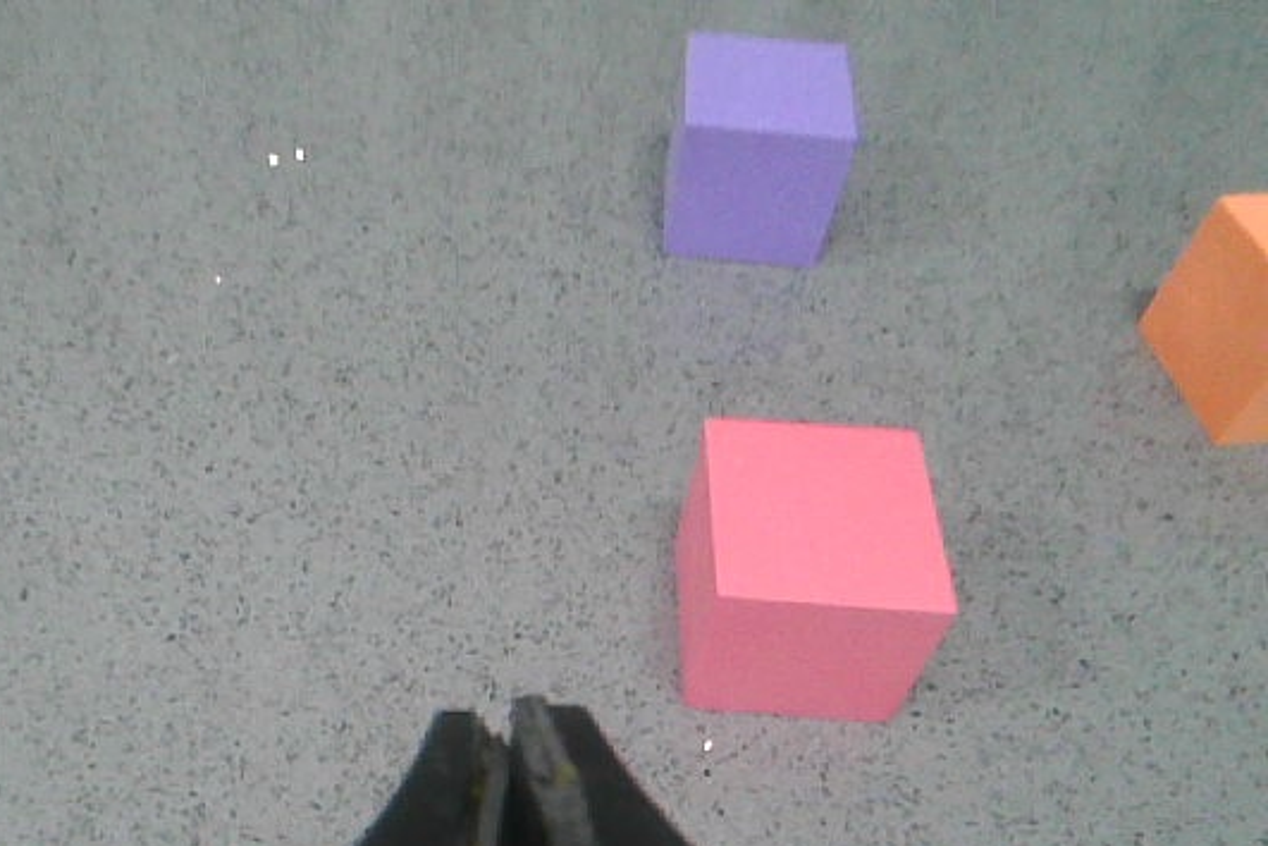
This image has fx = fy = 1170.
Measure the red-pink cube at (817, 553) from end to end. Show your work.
Real size ≈ 8.2 cm
Edge pixels: (808, 714), (825, 425)
Size in the image = sqrt((825 - 808)^2 + (714 - 425)^2) = 289 px
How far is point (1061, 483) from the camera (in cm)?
39.6
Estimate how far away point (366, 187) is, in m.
0.481
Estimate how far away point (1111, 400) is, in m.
0.420
